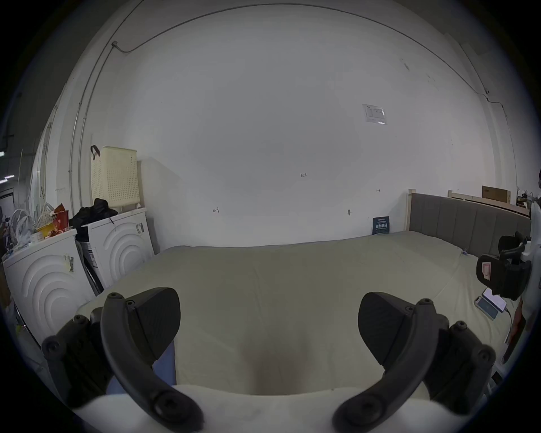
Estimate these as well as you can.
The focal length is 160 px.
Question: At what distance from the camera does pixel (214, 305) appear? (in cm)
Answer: 49.5cm from the camera.

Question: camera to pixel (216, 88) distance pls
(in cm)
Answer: It's roughly 94.3cm from the lens.

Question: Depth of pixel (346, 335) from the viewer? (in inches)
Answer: About 12.6in from the camera.

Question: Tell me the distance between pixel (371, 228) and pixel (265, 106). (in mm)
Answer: That's roughly 1228mm.

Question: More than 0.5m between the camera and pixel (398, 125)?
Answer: Yes.

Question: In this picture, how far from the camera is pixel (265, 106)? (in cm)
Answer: Looks like 97.4cm.

